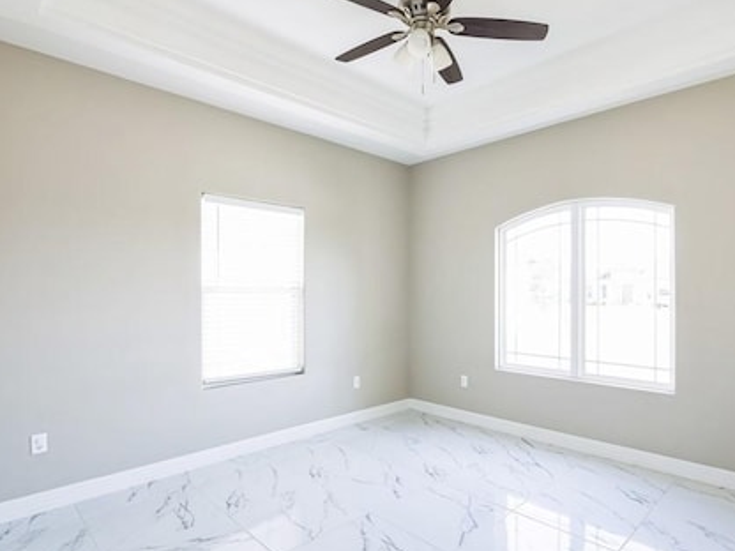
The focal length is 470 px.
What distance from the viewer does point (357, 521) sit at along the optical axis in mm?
2710

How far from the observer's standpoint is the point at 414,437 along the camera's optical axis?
423cm

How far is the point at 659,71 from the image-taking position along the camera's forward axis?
10.1 feet

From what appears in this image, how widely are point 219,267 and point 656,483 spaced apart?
362 centimetres

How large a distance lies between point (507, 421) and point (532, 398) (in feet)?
1.19

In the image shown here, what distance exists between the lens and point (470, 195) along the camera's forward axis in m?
4.71

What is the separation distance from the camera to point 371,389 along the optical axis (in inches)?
193

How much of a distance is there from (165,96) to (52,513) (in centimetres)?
285

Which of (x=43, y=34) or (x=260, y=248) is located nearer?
(x=43, y=34)

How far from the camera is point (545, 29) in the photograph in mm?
2370

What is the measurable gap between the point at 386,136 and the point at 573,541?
137 inches

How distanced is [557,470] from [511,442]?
68 centimetres

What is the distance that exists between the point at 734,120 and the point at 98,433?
15.5ft

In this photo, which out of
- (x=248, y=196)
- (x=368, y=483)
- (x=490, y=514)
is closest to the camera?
(x=490, y=514)

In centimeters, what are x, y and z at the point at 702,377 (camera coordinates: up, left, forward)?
(-72, -237, 310)

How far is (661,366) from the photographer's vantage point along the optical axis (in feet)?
11.1

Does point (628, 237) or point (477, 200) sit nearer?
point (628, 237)

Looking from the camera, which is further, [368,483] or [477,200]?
[477,200]

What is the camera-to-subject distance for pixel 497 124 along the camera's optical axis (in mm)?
4034

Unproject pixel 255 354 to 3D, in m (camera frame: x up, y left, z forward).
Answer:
(-0.68, 0.94, 4.11)

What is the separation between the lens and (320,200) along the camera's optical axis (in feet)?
14.9

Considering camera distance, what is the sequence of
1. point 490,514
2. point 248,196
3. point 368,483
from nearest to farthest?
point 490,514, point 368,483, point 248,196

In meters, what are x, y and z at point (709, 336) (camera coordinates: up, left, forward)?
(-0.43, -2.39, 3.08)
